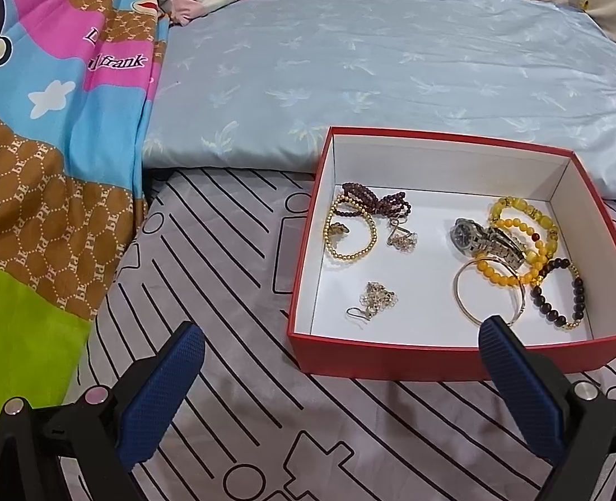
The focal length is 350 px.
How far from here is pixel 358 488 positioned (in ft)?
0.553

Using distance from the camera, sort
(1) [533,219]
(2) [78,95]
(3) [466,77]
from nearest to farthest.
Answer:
(1) [533,219]
(2) [78,95]
(3) [466,77]

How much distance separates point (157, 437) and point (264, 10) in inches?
29.99

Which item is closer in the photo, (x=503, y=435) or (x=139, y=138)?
(x=503, y=435)

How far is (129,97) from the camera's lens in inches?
13.70

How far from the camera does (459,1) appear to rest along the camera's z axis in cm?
63.4

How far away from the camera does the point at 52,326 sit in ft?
0.838

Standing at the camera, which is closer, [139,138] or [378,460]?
[378,460]

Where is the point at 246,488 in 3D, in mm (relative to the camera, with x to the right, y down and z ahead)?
(-41, 146, 172)

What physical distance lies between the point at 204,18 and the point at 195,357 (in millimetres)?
766

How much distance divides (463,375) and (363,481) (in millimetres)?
90

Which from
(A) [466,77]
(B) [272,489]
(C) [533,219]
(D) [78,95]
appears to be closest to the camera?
(B) [272,489]

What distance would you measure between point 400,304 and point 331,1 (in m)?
0.708

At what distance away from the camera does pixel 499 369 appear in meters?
0.086

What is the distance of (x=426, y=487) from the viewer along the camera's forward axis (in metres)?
0.162

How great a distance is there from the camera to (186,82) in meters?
0.404

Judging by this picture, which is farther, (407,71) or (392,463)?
(407,71)

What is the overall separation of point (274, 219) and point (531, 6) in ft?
3.175

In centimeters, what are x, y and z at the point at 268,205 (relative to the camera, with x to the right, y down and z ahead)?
(-3.6, -4.0, 31.1)

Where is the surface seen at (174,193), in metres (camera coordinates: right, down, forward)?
(-0.138, -0.056, 0.331)

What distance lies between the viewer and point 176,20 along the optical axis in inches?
23.36

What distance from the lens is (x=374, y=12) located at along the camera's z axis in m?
0.565

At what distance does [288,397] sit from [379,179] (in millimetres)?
202
